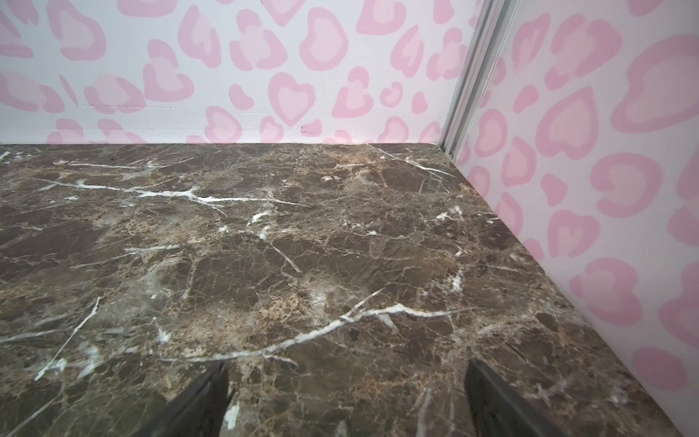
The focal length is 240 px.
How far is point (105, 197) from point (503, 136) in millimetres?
536

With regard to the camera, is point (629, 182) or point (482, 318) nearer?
point (482, 318)

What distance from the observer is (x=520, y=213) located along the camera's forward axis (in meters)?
0.36

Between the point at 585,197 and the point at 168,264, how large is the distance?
0.44m

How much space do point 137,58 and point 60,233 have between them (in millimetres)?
240

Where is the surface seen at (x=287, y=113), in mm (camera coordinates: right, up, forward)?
(-100, 164, 410)

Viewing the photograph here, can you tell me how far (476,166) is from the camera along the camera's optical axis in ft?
1.44

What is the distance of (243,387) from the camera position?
0.16 meters

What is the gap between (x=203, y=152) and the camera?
0.36 metres

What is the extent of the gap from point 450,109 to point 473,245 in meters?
0.28

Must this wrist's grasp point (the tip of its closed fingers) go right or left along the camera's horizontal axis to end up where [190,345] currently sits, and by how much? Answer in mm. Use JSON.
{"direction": "left", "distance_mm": 114}

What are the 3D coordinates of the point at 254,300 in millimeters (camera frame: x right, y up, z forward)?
(-78, -64, 206)

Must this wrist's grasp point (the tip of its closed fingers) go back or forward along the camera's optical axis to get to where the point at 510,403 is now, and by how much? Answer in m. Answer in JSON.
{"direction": "back", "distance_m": 0.025}

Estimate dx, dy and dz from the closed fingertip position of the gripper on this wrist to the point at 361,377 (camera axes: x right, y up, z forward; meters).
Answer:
(0.010, -0.053, 0.077)

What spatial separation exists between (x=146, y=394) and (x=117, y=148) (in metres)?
0.35

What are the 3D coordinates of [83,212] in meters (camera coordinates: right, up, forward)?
(-0.281, 0.007, 0.260)

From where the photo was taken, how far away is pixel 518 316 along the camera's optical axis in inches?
8.55

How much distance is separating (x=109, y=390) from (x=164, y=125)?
364 mm

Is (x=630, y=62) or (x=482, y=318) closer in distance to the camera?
(x=482, y=318)

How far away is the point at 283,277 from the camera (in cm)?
22.5

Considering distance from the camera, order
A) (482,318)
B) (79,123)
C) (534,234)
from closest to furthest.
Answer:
(482,318)
(534,234)
(79,123)

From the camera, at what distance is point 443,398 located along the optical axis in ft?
0.55

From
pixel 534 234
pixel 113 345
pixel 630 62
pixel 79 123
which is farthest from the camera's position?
pixel 79 123

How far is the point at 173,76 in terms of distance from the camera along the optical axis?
35.4 cm

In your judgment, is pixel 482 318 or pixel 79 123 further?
pixel 79 123

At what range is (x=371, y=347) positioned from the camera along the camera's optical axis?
0.616 feet

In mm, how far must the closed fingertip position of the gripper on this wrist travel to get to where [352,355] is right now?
98
